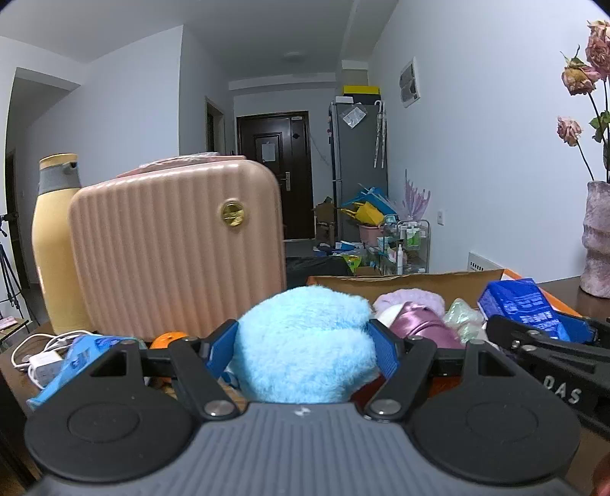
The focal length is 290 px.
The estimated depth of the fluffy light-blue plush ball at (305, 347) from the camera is 121 millimetres.
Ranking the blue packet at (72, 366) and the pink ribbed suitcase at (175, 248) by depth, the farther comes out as the pink ribbed suitcase.
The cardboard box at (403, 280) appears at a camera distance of 397 millimetres.
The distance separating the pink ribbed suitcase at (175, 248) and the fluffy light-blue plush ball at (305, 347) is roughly 243 millimetres.
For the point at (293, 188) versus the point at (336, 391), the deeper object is the point at (293, 188).
